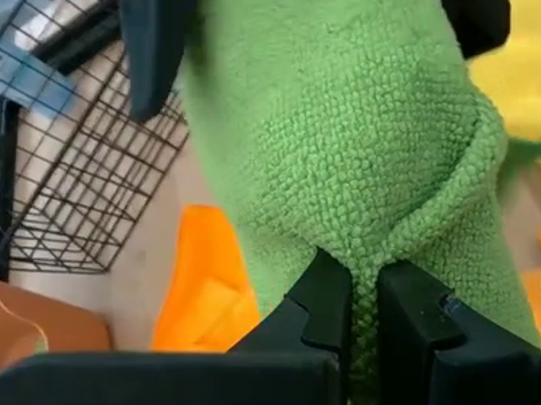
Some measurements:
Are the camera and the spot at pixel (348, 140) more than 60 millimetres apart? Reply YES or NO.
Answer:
YES
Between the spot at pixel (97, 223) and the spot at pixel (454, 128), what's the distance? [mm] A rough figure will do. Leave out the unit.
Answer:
463
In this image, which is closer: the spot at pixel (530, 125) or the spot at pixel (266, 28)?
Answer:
spot at pixel (266, 28)
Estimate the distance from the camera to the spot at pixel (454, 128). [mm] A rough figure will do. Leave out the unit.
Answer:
94
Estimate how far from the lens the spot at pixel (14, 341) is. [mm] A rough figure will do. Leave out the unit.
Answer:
476
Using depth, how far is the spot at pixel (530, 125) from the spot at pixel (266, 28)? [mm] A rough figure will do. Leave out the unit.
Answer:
232
